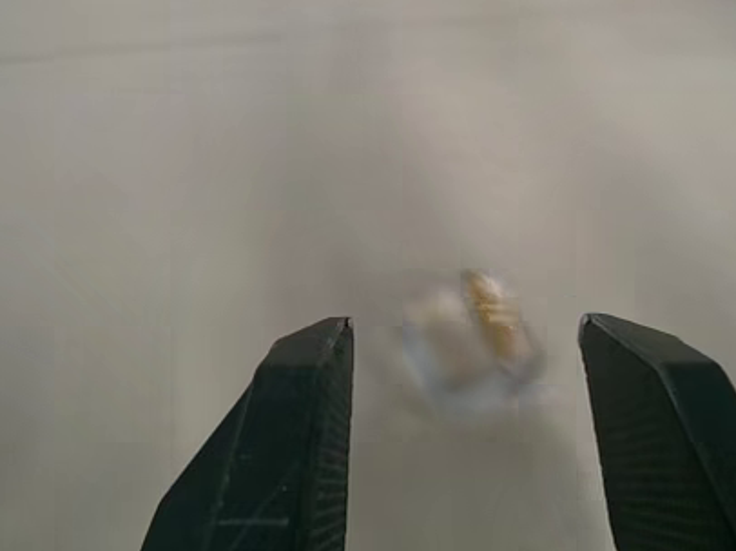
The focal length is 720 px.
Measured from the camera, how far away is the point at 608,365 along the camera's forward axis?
0.290 ft

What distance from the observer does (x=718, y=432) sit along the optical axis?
0.065 m

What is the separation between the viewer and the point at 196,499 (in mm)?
65

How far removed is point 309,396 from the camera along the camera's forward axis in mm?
73

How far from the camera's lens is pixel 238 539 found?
0.199 feet

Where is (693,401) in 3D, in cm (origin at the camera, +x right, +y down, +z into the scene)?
(3.2, 1.2, 6.8)

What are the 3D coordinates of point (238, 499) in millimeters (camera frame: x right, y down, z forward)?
(-11, 20, 63)

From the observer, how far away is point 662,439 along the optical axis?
70mm

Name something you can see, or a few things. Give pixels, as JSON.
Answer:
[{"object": "coin", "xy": [486, 312]}]

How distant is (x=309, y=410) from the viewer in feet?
0.233

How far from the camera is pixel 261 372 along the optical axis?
3.03 inches

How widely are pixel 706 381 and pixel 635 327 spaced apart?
23 millimetres
